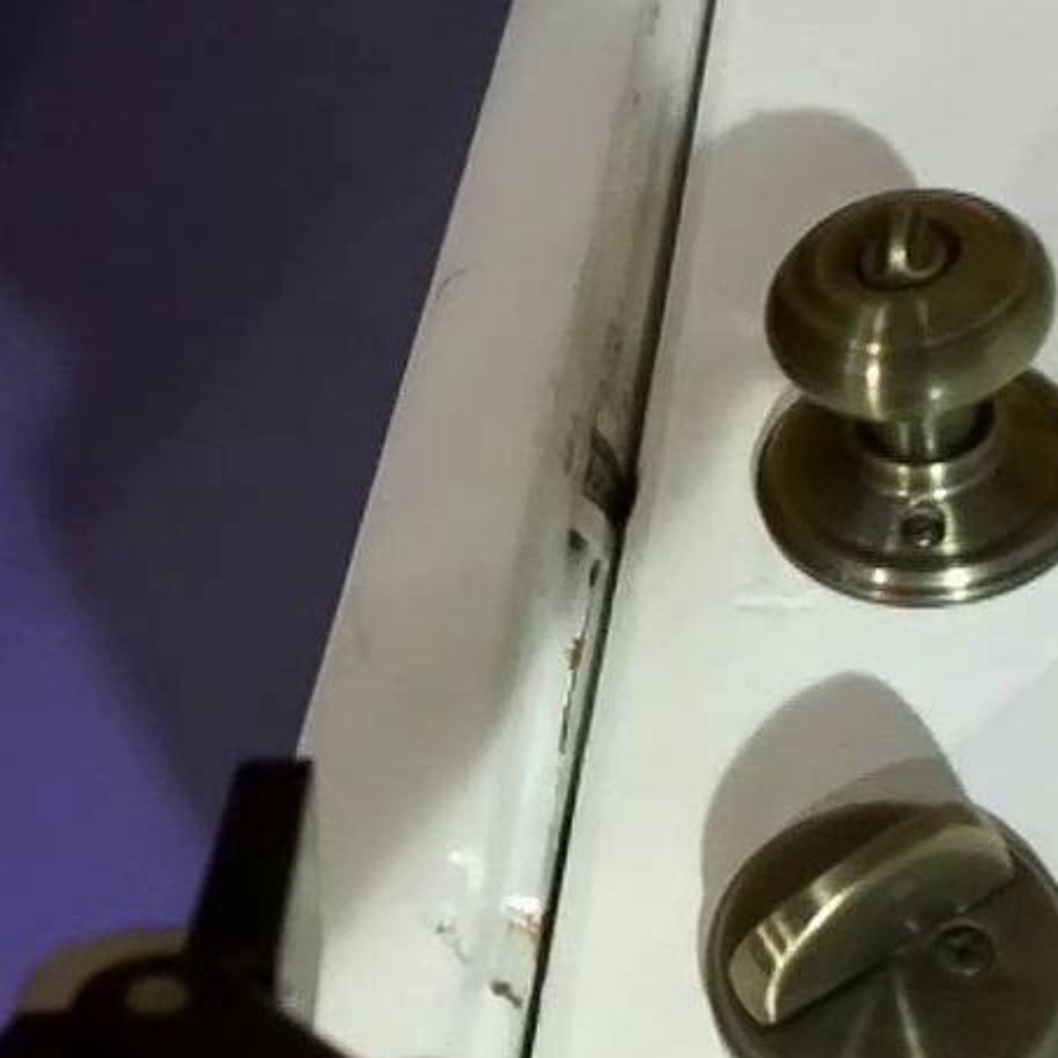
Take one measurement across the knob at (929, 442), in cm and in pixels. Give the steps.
Actual span ≈ 7.8 cm
Opposite edges: (929, 190), (929, 603)
Span in the image = 603 - 190 = 413 px
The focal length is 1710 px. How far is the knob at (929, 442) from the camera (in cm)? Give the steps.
Distance = focal length × actual span / span in the image = 1710 × 7.8 / 413 = 32.3 cm
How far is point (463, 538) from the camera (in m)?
0.35
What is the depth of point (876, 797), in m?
0.31
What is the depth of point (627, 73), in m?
0.43
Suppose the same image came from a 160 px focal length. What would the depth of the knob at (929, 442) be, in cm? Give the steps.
Distance = focal length × actual span / span in the image = 160 × 7.8 / 413 = 3.0 cm
